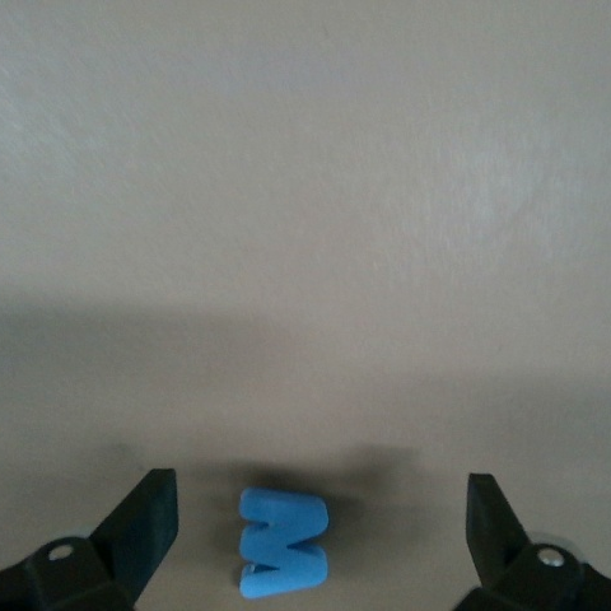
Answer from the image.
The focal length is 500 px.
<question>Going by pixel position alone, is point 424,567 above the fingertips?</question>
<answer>No.</answer>
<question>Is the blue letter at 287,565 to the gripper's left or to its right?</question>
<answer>I'd say left.</answer>
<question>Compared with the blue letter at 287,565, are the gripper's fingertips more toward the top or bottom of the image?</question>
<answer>The gripper's fingertips are closer to the top edge than the blue letter at 287,565.</answer>
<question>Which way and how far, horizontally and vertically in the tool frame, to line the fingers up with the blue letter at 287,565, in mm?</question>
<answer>The gripper should go 13 millimeters to the left and 28 millimeters down.</answer>
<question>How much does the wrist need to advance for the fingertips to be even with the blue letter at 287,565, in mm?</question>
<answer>Roughly 6 millimeters ahead of the tips.</answer>
